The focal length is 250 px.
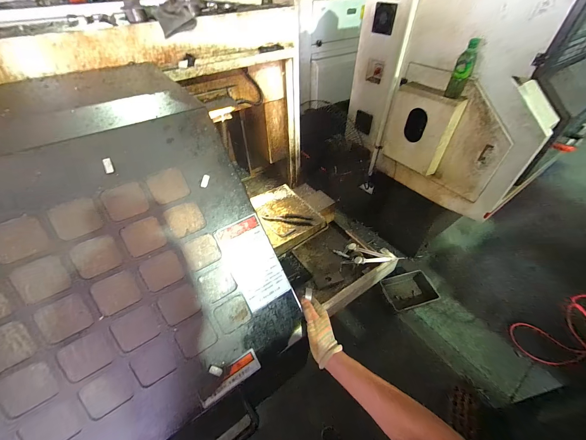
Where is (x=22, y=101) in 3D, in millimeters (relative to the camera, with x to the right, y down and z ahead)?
(-577, -252, 530)

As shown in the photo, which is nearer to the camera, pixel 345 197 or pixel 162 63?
pixel 162 63

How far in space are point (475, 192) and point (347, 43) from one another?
1697 millimetres

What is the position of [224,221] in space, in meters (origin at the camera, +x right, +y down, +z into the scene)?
(-0.131, 0.003, 0.476)

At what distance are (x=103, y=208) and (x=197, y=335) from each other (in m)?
0.26

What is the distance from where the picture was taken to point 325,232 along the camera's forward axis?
4.087 feet

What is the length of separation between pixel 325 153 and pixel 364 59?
2.398 ft

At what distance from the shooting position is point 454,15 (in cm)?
102.9

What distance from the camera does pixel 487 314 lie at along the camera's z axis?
154.5 cm

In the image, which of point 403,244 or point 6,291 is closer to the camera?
point 6,291

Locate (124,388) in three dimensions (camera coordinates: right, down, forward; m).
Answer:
(-0.263, 0.263, 0.388)

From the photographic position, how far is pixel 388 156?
5.286ft

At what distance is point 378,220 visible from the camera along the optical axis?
83.01 inches

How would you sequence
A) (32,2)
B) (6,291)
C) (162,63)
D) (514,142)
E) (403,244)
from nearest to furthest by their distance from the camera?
(6,291) → (162,63) → (514,142) → (32,2) → (403,244)

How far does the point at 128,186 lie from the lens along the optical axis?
411 mm

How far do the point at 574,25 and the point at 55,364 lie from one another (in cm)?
158.5

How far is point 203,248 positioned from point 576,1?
117.0 cm

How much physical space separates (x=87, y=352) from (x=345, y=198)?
2016 millimetres

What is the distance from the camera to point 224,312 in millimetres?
461

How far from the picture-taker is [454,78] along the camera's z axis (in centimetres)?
102.8

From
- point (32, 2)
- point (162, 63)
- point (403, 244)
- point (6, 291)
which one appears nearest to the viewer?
point (6, 291)

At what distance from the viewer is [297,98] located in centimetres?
112.3

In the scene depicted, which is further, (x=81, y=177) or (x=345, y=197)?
(x=345, y=197)
